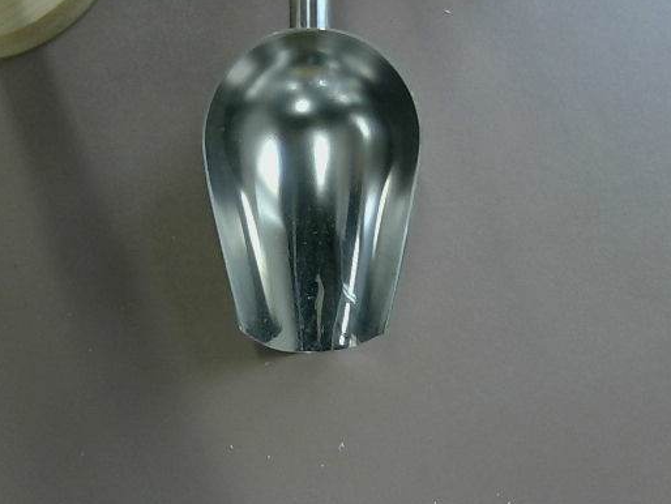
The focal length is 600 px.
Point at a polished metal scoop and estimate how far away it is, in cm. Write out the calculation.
Pixel: (310, 193)
Opposite edges: (204, 148), (418, 148)
Apparent span = 418 − 204 = 214 px
Physical span ≈ 9.5 cm
Distance = focal length × physical span / apparent span = 600 × 9.5 / 214 = 26.6 cm
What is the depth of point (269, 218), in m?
0.273
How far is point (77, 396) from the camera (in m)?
0.295
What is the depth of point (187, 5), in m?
0.311
